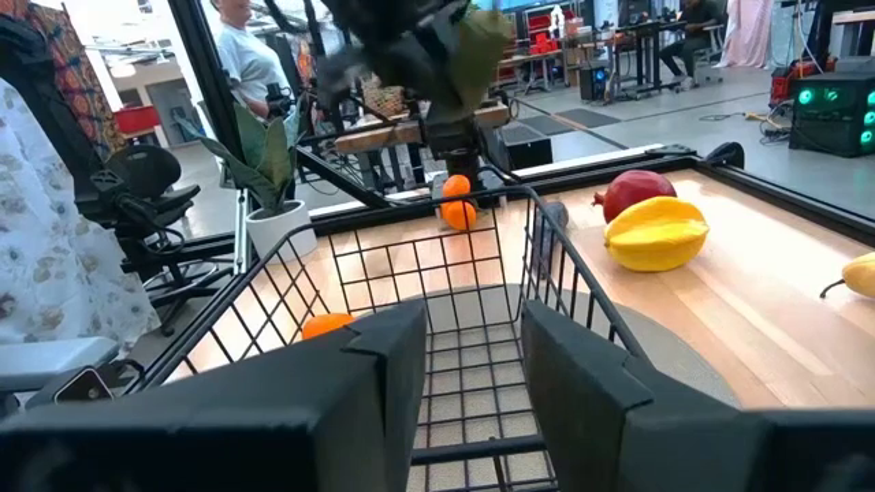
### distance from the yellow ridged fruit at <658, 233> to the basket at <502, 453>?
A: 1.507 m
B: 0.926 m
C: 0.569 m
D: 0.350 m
D

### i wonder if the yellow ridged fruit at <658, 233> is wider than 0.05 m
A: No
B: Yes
B

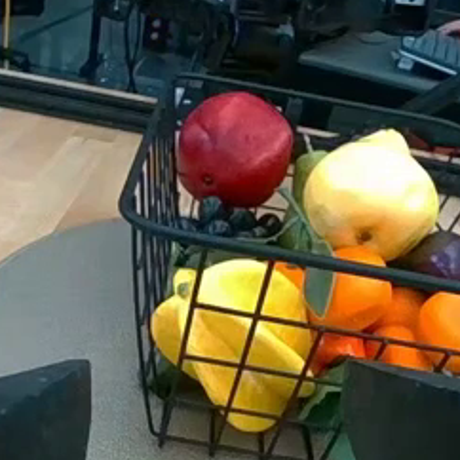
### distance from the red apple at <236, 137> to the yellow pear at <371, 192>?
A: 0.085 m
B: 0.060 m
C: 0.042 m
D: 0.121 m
D

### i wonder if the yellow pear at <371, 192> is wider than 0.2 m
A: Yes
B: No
B

